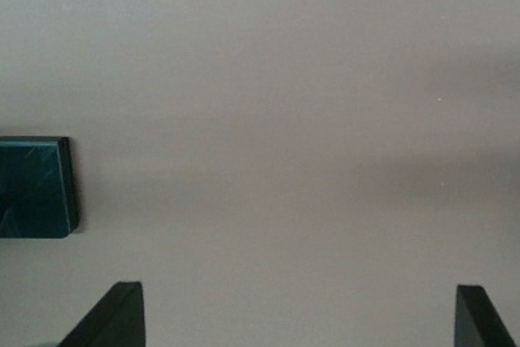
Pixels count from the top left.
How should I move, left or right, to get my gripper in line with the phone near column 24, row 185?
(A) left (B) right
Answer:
A
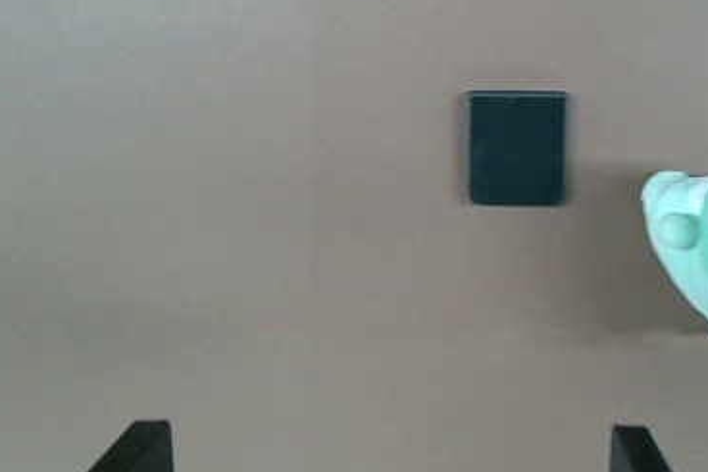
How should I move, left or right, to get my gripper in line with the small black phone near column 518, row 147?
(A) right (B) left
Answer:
A
